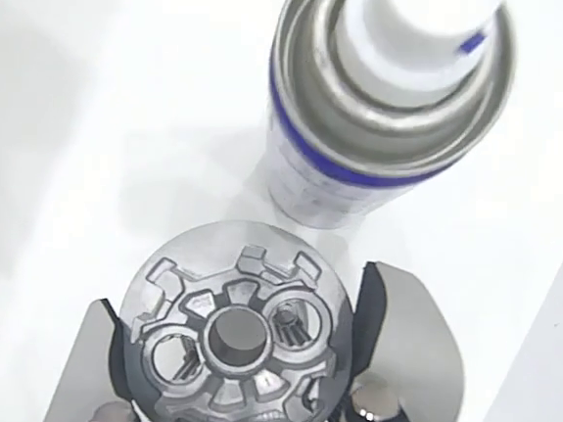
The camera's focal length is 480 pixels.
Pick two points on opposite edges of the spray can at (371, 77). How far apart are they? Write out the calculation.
Real span: about 4.3 cm
Edges: (269, 93), (513, 56)
Span in pixels = sqrt((513 - 269)^2 + (93 - 56)^2) = 247 px
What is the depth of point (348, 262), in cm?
17.7
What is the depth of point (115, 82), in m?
0.18
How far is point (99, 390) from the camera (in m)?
0.10
